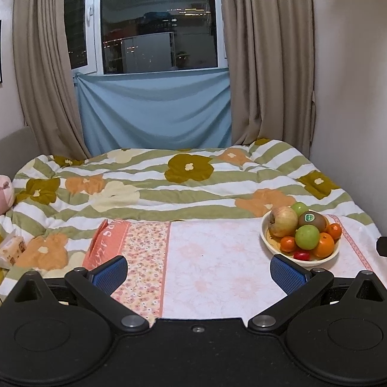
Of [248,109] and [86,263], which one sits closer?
[86,263]

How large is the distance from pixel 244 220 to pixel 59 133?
5.008 ft

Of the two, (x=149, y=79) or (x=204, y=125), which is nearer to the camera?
(x=149, y=79)

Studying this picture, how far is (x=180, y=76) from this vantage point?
1.462 metres

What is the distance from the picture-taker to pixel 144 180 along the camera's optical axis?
1132 mm

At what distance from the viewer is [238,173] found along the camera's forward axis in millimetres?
1075

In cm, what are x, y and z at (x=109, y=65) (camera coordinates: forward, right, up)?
(139.2, -63.5, 97.2)

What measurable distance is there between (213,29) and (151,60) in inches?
20.80

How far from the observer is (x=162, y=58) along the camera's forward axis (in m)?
1.417

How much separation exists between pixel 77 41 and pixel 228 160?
1472 millimetres

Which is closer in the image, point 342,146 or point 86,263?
point 86,263

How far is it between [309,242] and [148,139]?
4.892ft

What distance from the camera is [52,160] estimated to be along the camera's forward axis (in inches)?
50.14

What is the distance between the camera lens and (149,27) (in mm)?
1292

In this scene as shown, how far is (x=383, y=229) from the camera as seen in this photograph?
846mm

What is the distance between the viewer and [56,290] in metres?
0.082

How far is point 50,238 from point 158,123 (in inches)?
44.97

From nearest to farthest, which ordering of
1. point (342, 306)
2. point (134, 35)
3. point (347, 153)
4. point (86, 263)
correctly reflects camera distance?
point (342, 306), point (86, 263), point (347, 153), point (134, 35)

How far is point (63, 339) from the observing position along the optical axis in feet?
0.144

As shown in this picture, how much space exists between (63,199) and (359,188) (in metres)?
1.637

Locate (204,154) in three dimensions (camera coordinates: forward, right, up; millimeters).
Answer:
(1407, 70, 248)

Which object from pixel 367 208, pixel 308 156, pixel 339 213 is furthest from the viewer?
pixel 308 156

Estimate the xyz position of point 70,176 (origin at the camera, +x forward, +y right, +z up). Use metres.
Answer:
(1.128, -0.705, 0.106)
